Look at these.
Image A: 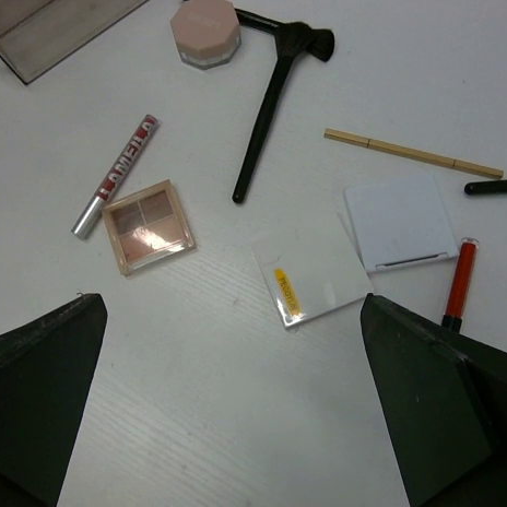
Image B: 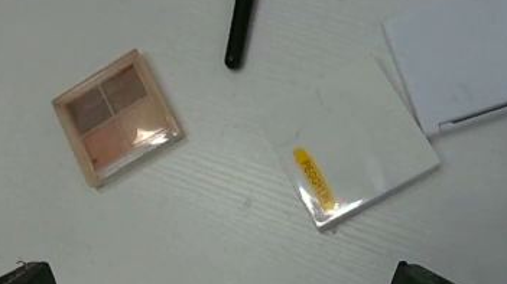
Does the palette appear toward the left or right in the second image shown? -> left
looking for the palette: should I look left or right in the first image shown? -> left
